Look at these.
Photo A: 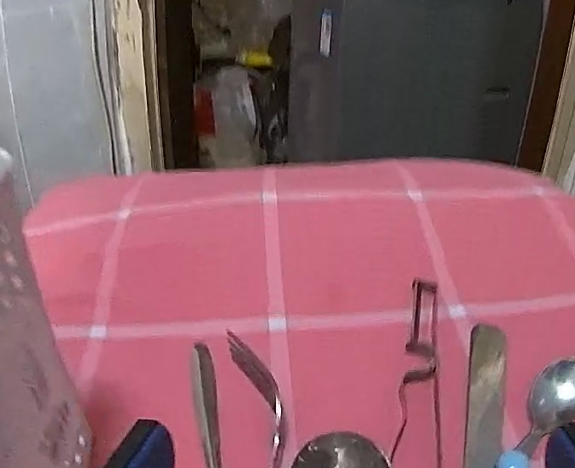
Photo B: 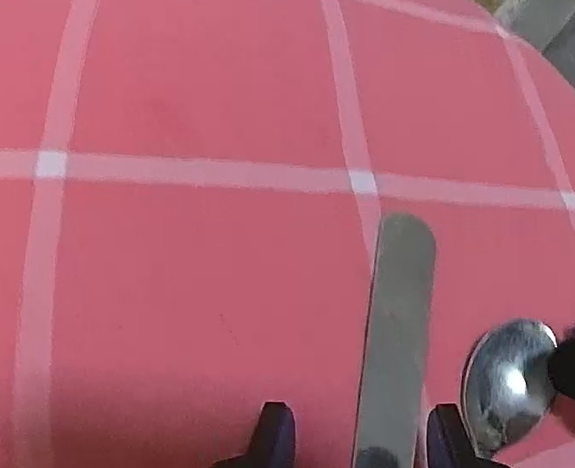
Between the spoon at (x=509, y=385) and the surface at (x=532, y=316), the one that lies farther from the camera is the surface at (x=532, y=316).
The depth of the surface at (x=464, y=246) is 17.7 centimeters.
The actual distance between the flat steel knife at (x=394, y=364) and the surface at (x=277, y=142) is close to 8.1 centimeters.
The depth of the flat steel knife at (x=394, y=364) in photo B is 14.4 centimeters.
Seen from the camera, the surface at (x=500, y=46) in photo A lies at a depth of 108.2 centimeters.
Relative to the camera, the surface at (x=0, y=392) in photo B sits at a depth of 10.8 centimeters.
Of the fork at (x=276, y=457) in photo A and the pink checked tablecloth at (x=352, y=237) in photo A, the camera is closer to the fork.
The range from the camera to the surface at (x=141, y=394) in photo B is 11.9 centimeters.
